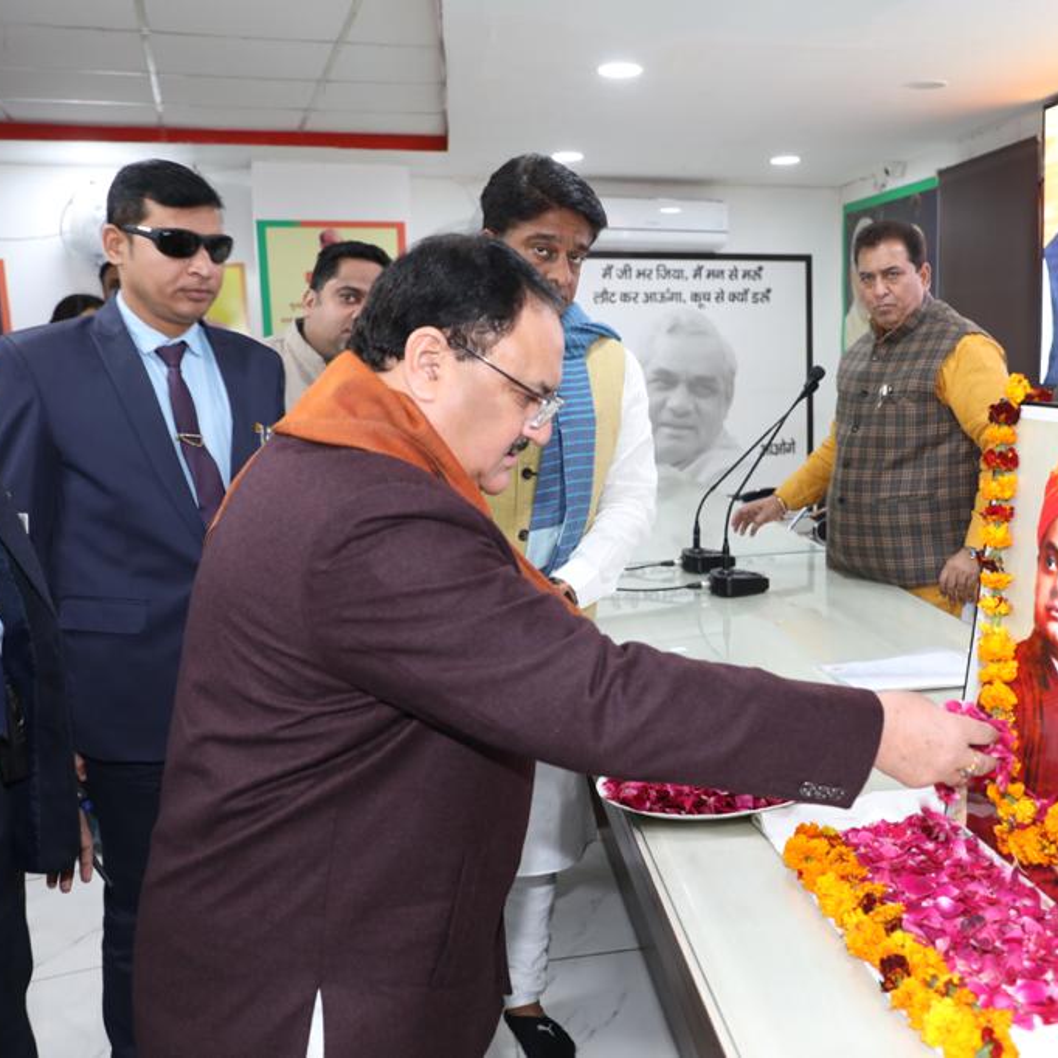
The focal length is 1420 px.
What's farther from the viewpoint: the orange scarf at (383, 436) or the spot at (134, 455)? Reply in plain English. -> The spot at (134, 455) is farther.
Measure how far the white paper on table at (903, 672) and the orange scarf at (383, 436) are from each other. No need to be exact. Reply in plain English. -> About 116 cm.
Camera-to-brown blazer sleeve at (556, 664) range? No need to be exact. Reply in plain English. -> The brown blazer sleeve at (556, 664) sits about 125 cm away.
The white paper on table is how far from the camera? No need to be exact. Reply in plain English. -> That's 225 cm.
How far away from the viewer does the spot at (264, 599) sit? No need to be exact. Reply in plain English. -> Close to 128 cm.
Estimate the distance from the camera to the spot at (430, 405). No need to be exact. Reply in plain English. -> Roughly 141 cm.
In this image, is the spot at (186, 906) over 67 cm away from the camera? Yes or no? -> Yes
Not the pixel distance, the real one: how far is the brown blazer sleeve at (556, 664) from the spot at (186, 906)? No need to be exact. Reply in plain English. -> approx 46 cm
